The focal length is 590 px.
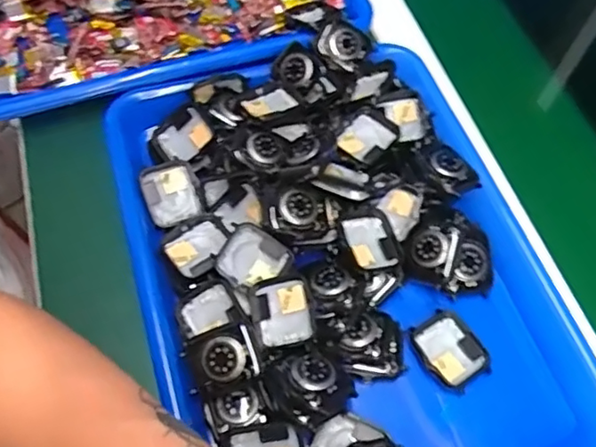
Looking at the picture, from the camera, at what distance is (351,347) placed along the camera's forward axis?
35.0 centimetres

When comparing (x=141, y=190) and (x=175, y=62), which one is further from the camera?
(x=175, y=62)

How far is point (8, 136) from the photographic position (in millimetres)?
1266

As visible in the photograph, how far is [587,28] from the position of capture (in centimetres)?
85.3

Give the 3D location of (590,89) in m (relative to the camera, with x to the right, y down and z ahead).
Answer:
(0.648, -0.297, 1.310)

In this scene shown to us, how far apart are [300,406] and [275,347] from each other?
4.2cm

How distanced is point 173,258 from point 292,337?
93mm

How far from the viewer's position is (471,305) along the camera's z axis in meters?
0.389

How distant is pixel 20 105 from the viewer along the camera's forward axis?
0.416 meters

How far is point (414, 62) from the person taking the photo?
46.3 cm

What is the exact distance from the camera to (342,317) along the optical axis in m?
0.355

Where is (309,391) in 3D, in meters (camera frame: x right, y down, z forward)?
(0.006, 0.092, 0.323)

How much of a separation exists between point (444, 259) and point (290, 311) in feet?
0.346

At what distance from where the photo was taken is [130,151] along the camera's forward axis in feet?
1.385

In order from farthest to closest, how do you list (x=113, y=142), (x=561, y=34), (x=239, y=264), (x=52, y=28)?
(x=561, y=34), (x=52, y=28), (x=113, y=142), (x=239, y=264)

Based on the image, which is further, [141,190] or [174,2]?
[174,2]

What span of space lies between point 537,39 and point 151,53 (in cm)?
61.6

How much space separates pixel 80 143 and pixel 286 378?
0.867 feet

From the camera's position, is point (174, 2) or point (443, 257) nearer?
point (443, 257)

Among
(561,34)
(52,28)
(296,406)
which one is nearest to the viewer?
(296,406)

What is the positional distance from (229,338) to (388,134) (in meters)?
0.181

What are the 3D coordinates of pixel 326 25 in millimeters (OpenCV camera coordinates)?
(22, -152, 454)

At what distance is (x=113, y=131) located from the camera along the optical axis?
42.1cm
